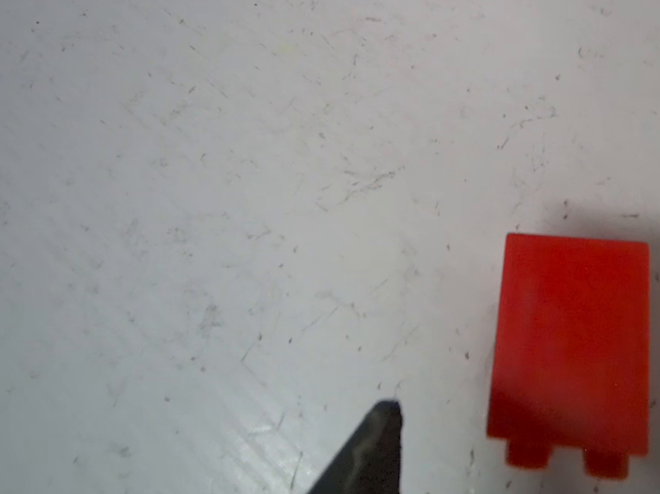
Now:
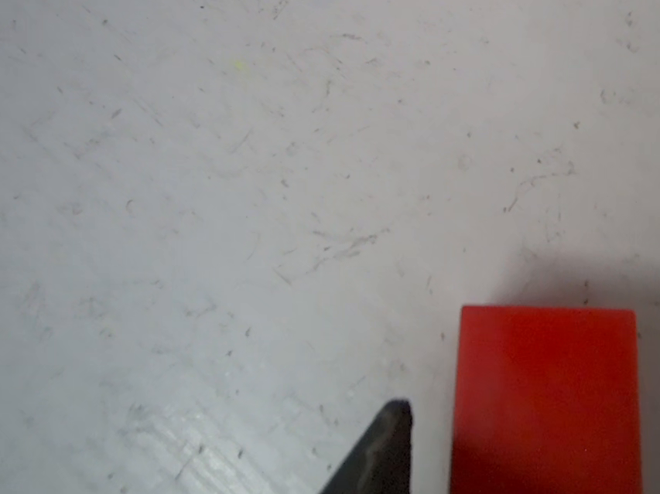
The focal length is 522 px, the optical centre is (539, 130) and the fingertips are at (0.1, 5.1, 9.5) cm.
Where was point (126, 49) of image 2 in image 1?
[198, 41]
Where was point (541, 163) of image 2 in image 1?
[528, 109]
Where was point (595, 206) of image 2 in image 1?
[573, 141]
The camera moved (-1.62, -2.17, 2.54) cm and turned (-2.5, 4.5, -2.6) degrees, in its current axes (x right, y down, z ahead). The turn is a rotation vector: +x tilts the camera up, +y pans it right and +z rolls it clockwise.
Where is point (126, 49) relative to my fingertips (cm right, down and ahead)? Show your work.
Match in image 1: (198, 41)
Lens distortion: small
With the camera's turn undone = (198, 41) rotated by (2.5, -4.5, 2.6) degrees = (138, -6)
Shift in y = -6 - 49 = -55 px
Pixels from centre = -6 - 130 = -136 px
Depth = (focal length · move down - pixels from centre · move ahead) / shift = (522 · (-2.17) - (-136) · 2.54) / (-55) = (-1132.74 - (-345.44)) / (-55) = -787.3 / (-55) = 14.3 cm
Right of the camera = (x - centre x) · depth / focal length = (126 - 539) · 14.3 / 522 = -11.3 cm
Down from the camera = (y - centre y) · depth / focal length = (49 - 130) · 14.3 / 522 = -2.2 cm
Offset = (right, down, depth) - fingertips = (-11.3, -2.2, 14.3) - (0.1, 5.1, 9.5) = (-11.4, -7.3, 4.8) cm
Would the fingertips close on that exact spot? no
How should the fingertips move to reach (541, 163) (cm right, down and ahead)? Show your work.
Match in image 1: (528, 109)
Lens distortion: small
With the camera's turn undone = (528, 109) rotated by (2.5, -4.5, 2.6) degrees = (488, 85)
Shift in y = 85 - 163 = -78 px
Pixels from centre = 85 - 130 = -45 px
Depth = (focal length · move down - pixels from centre · move ahead) / shift = (522 · (-2.17) - (-45) · 2.54) / (-78) = (-1132.74 - (-114.3)) / (-78) = -1018.44 / (-78) = 13.1 cm
Right of the camera = (x - centre x) · depth / focal length = (541 - 539) · 13.1 / 522 = 0.1 cm
Down from the camera = (y - centre y) · depth / focal length = (163 - 130) · 13.1 / 522 = 0.8 cm
Offset = (right, down, depth) - fingertips = (0.1, 0.8, 13.1) - (0.1, 5.1, 9.5) = (0.0, -4.3, 3.6) cm
Would the fingertips close on that exact spot? no
